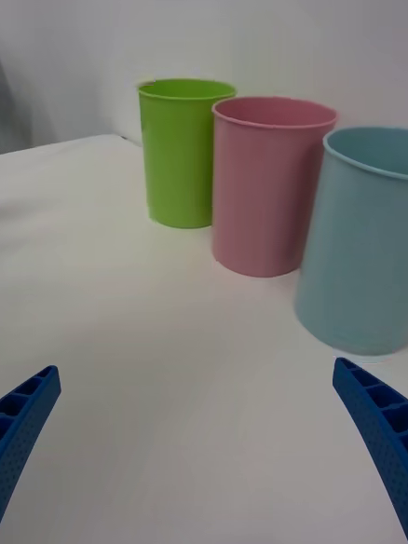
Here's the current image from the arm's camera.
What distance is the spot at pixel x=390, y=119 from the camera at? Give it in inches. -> ~19.3 inches.
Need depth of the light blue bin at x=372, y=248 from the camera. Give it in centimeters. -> ~35.6 centimeters.
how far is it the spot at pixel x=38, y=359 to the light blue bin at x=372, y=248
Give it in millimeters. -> ~377 millimeters.
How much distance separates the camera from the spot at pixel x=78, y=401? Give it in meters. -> ~0.374 meters.
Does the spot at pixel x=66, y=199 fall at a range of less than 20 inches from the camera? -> No.
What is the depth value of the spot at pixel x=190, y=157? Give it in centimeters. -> ~58.4 centimeters.
